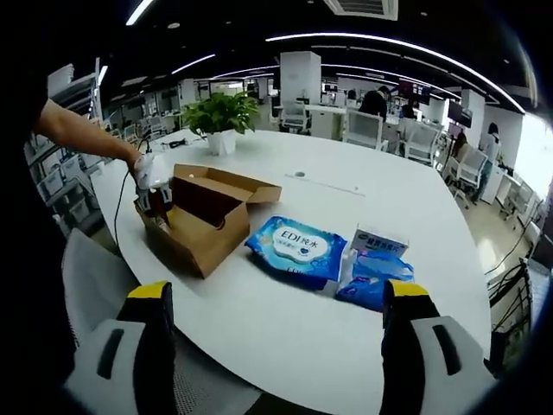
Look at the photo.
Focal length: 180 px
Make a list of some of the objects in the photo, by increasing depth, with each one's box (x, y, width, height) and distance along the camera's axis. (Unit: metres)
- blue plastic package: [335, 250, 79, 61]; 0.265 m
- blue plastic package: [245, 216, 101, 74]; 0.311 m
- small white box: [351, 225, 58, 33]; 0.331 m
- brown cardboard box: [136, 164, 146, 114]; 0.464 m
- green potted plant: [183, 93, 74, 62]; 0.704 m
- white office chair: [405, 120, 36, 47]; 1.715 m
- white office chair: [343, 109, 45, 42]; 1.820 m
- white office chair: [281, 102, 27, 31]; 3.228 m
- white office chair: [124, 124, 14, 20]; 3.886 m
- white office chair: [149, 117, 15, 23]; 4.812 m

